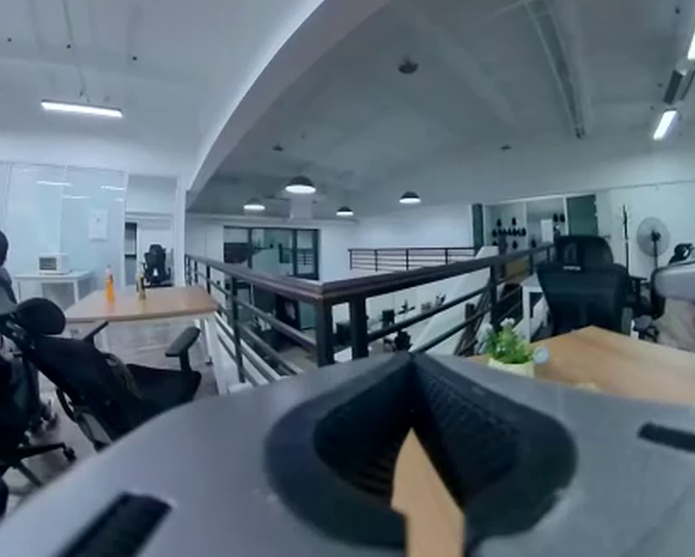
> Which has more distance from the camera: the spot at pixel column 400, row 217 or the spot at pixel column 511, row 81?
spot at pixel column 400, row 217
> How much distance separates the camera from the spot at pixel column 383, row 87? In metres, please. Digits only.
3.10
> Judging by depth only, is the spot at pixel column 277, row 188 nearer to the viewer than the spot at pixel column 234, row 380?
No.
